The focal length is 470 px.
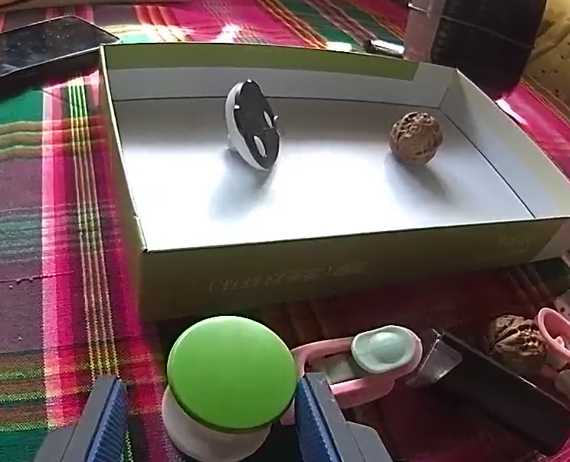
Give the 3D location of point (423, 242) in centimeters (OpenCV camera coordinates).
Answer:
(5.2, 0.4, 17.1)

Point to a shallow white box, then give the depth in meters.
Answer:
(332, 259), 0.160 meters

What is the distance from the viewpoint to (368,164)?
251 mm

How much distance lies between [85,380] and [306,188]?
13.3cm

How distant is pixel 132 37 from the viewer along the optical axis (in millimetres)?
308

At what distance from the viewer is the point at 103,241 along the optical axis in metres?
0.171

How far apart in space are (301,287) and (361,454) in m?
0.087

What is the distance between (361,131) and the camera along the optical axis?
0.899ft

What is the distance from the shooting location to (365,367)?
134 mm

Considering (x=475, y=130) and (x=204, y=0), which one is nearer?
(x=475, y=130)

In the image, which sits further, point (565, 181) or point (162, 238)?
point (565, 181)

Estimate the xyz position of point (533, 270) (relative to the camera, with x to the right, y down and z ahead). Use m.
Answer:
(0.135, 0.019, 0.229)

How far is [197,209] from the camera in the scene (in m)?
0.193

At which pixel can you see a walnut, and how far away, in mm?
[417, 137], 246 mm

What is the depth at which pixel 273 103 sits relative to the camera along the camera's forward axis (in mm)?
272

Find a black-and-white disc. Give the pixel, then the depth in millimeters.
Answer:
(252,125), 209 millimeters

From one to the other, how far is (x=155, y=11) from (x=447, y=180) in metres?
0.271

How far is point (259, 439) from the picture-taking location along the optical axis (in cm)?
11.8

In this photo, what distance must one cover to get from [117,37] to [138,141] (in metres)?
0.142

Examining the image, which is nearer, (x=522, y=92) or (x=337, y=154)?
(x=337, y=154)

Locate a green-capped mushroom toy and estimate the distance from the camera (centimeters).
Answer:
[230,385], 11.1 centimeters
